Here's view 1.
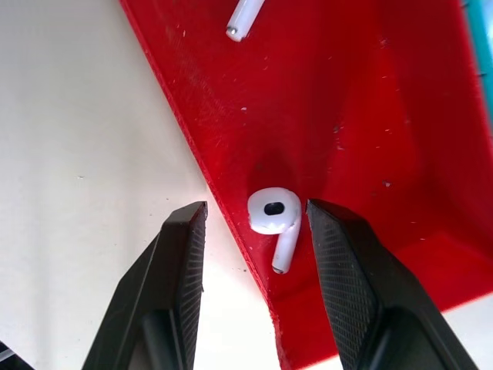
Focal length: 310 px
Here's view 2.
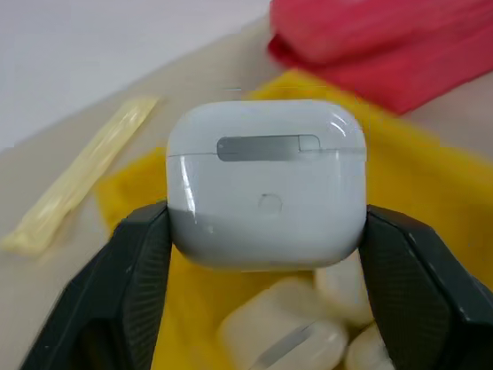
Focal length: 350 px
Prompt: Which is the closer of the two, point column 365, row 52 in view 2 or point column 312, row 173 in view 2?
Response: Point column 312, row 173 in view 2 is the nearer one.

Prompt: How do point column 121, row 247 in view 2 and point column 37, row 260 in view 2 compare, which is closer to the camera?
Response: Point column 121, row 247 in view 2, by the look of it.

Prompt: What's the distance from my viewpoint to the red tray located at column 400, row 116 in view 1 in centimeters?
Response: Looks like 10.9 centimeters.

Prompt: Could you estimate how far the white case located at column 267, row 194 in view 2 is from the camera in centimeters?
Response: It's roughly 8.6 centimeters from the lens.

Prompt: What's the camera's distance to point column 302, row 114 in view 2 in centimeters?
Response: Roughly 9.0 centimeters.

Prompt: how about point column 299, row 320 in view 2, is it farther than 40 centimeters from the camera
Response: No.

